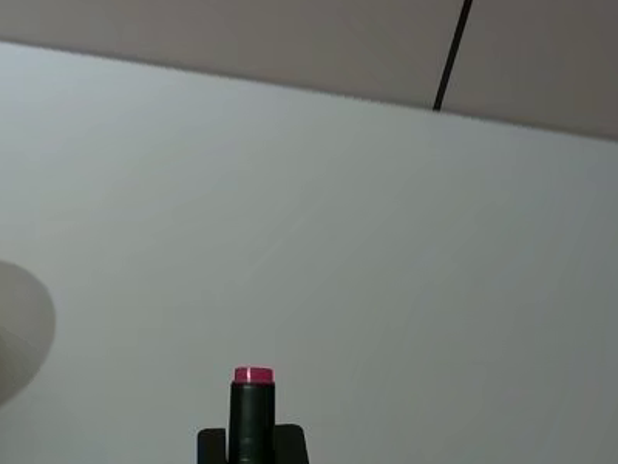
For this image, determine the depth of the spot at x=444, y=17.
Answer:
35.9 cm
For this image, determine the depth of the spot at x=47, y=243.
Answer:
31.5 cm
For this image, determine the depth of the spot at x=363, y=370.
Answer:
28.4 cm
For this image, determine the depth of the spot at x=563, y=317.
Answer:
31.1 cm
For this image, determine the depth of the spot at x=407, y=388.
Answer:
28.0 cm
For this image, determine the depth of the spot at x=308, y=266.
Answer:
32.0 cm
